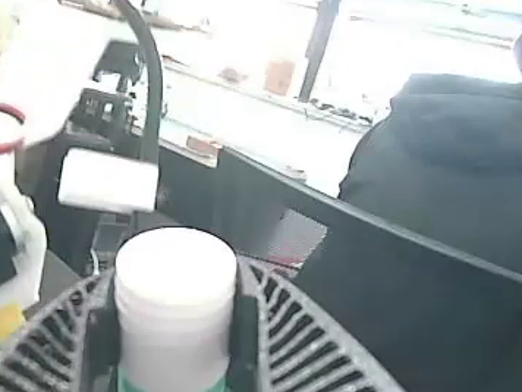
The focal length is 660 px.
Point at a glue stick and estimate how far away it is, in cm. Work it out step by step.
Position in the image: (173, 275)
Endpoints: (119, 380), (223, 380)
Size in the image = 223 − 119 = 104 px
Real size ≈ 2.0 cm
Distance = focal length × real size ÷ size in the image = 660 × 2.0 ÷ 104 = 12.7 cm
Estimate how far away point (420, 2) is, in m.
2.701
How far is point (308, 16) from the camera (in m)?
3.063
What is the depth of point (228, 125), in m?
3.212
